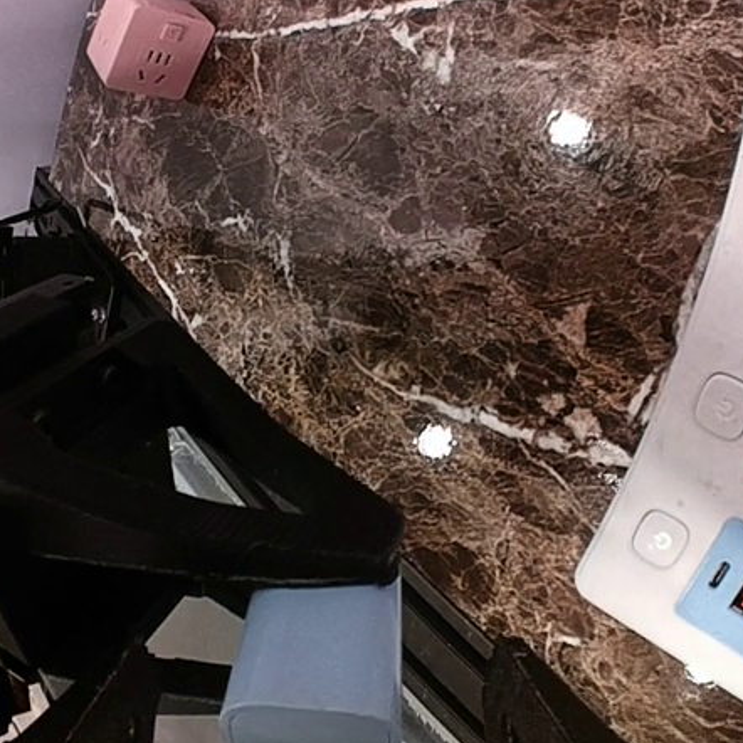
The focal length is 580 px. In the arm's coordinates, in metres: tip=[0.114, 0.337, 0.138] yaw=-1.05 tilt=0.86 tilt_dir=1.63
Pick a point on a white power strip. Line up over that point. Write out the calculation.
White power strip: pixel (730, 552)
Where the gripper would land: (323, 669)
Offset right in the image ≈ 0.054 m
Offset up in the image ≈ 0.002 m
Image right, in the arm's axes = (cos(yaw), sin(yaw)) = (cos(-1.05), sin(-1.05)) = (0.498, -0.867)
Image up, in the arm's axes = (-sin(yaw), cos(yaw)) = (0.867, 0.498)
Move = offset right × image right + offset up × image up = 0.054 × (0.498, -0.867) + 0.002 × (0.867, 0.498) = (0.029, -0.046) m
New position = tip + move = (0.114, 0.337) + (0.029, -0.046) = (0.143, 0.291) m
Distance to move = √(0.029² + (-0.046)²) = 0.054 m
Lined up to begin with (within 0.02 m)? 0.054 ≥ 0.02, so no
